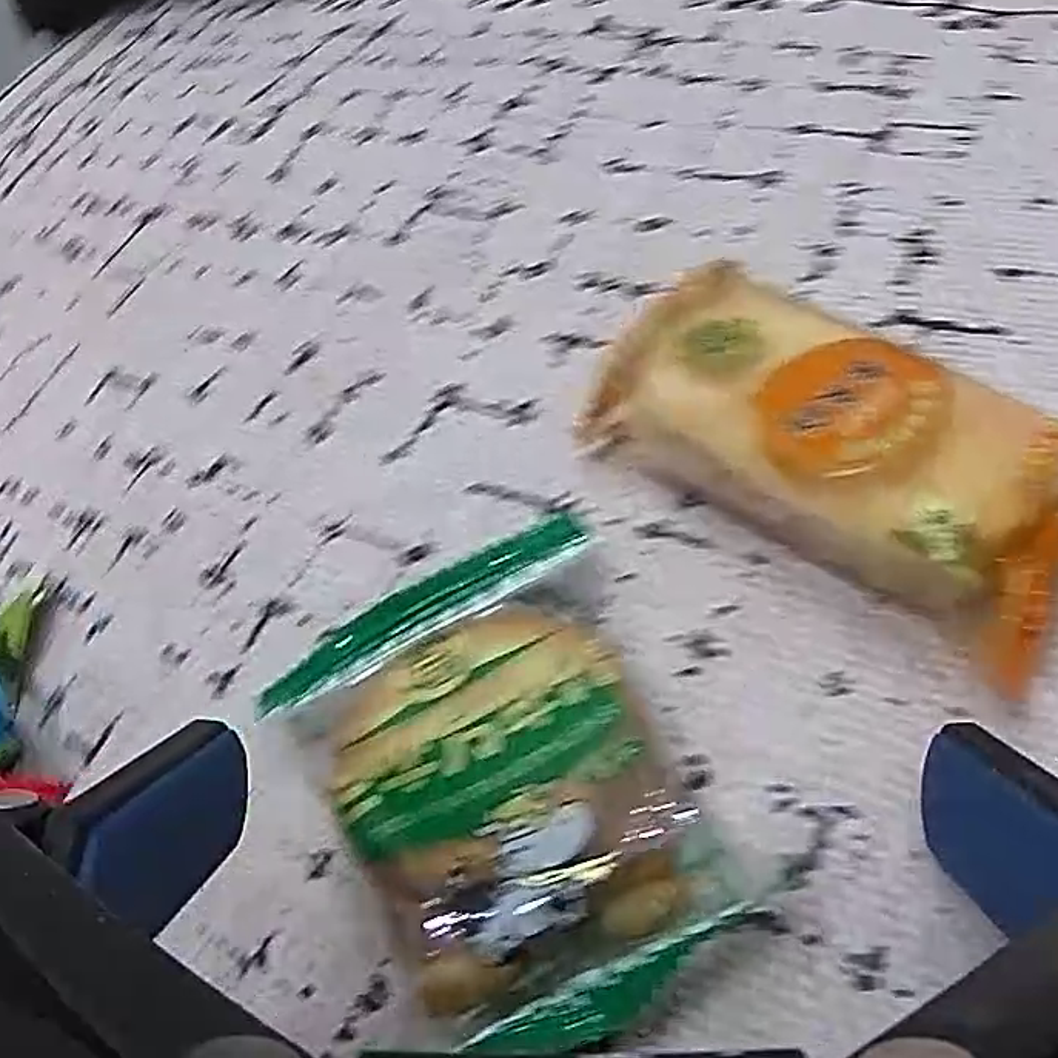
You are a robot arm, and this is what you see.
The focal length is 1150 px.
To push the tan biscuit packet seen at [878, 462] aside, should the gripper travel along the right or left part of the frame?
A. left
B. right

B.

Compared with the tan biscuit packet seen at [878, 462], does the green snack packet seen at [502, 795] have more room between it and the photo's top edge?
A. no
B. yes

B.

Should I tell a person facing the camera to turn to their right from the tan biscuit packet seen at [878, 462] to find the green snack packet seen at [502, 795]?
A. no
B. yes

B.

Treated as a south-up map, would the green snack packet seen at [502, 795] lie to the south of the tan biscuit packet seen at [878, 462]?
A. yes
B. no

B.

